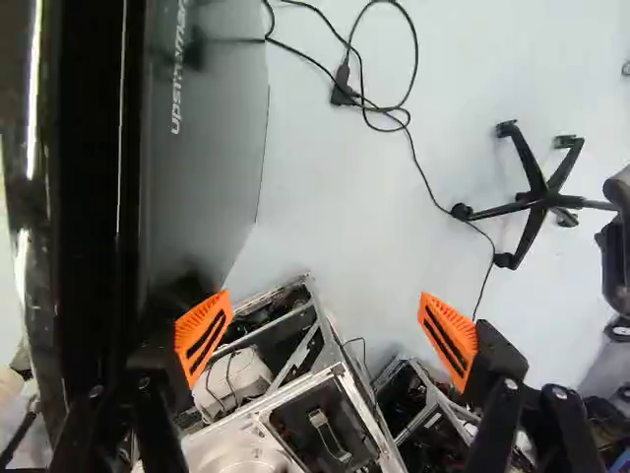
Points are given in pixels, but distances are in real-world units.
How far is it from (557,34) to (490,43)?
0.35m

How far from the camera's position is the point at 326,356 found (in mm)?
465

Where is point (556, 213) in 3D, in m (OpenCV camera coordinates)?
(1.119, -0.160, 1.109)

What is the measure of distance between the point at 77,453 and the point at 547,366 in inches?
86.45

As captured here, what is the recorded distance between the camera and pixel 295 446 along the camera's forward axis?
0.51 m

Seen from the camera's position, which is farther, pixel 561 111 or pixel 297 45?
pixel 561 111

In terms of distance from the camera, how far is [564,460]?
7.6 cm

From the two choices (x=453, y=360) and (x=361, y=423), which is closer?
(x=453, y=360)

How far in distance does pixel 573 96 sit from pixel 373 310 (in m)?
1.32

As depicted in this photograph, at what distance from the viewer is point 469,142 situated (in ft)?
3.20

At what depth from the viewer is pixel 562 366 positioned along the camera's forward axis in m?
1.53

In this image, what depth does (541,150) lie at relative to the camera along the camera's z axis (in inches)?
41.40

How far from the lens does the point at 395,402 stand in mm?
1104

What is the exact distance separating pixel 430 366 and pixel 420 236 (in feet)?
2.43

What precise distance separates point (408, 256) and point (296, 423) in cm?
79.0

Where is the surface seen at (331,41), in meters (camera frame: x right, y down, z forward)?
(0.024, -0.686, 0.779)

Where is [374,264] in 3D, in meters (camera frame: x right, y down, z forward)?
(0.223, 0.079, 1.041)

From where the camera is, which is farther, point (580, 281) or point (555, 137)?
point (580, 281)

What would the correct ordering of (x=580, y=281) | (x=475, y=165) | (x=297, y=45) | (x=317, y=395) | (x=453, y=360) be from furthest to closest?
(x=580, y=281), (x=475, y=165), (x=297, y=45), (x=317, y=395), (x=453, y=360)

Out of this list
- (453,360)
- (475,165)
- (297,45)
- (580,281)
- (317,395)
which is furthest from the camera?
(580,281)

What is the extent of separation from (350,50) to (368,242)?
2.277ft

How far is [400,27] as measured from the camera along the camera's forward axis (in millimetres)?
806

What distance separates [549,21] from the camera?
35.12 inches
